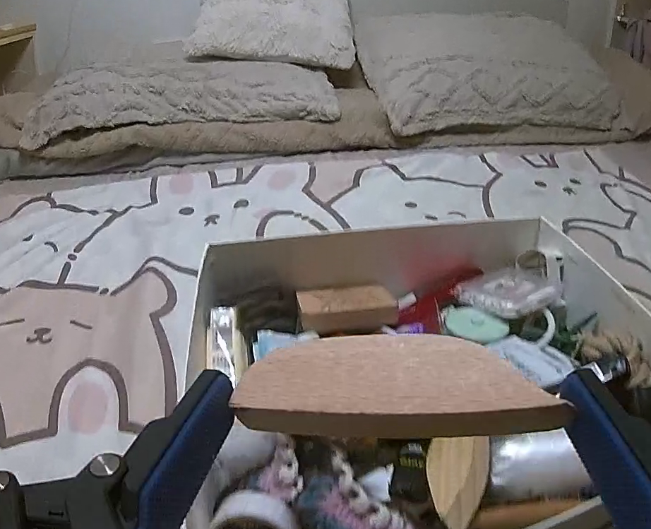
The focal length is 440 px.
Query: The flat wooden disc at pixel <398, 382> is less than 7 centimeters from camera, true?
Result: no
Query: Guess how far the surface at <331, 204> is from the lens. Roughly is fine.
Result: around 64 centimeters
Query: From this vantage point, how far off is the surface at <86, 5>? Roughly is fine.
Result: around 93 centimeters
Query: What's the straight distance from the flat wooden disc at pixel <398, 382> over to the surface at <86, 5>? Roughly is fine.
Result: around 132 centimeters
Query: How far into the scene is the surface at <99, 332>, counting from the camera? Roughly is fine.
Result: around 41 centimeters
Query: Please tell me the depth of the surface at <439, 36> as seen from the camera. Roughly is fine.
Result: around 93 centimeters
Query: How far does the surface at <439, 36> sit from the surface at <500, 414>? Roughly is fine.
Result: around 105 centimeters
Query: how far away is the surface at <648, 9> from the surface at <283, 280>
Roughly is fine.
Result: around 176 centimeters
